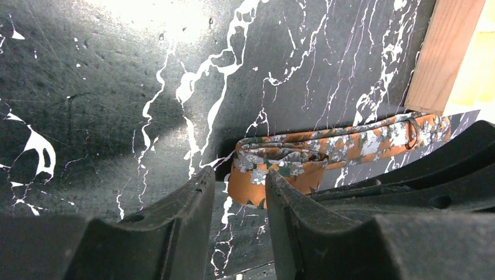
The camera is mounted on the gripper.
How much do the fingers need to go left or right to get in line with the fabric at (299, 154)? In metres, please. Right by 0.048 m
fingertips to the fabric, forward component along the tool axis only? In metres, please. Approximately 0.041 m
